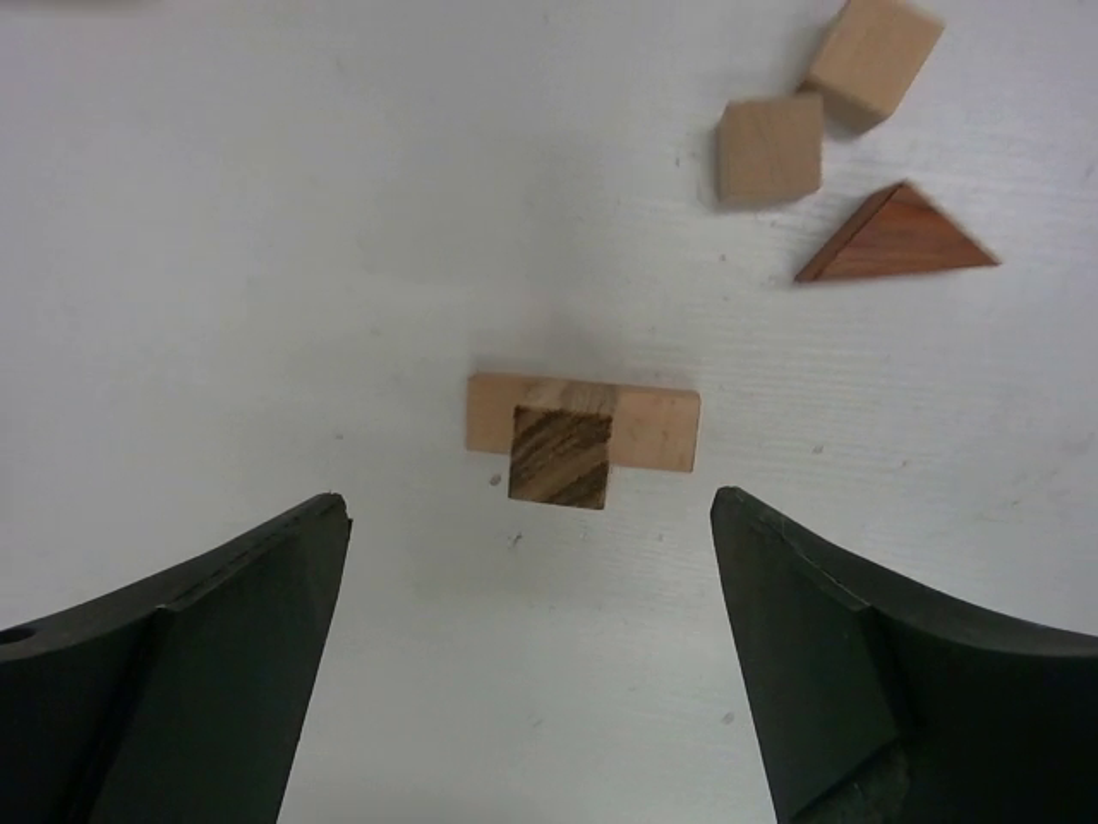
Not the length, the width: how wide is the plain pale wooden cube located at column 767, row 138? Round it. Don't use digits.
Three centimetres.
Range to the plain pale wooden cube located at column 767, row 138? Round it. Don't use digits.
Twenty-two centimetres.
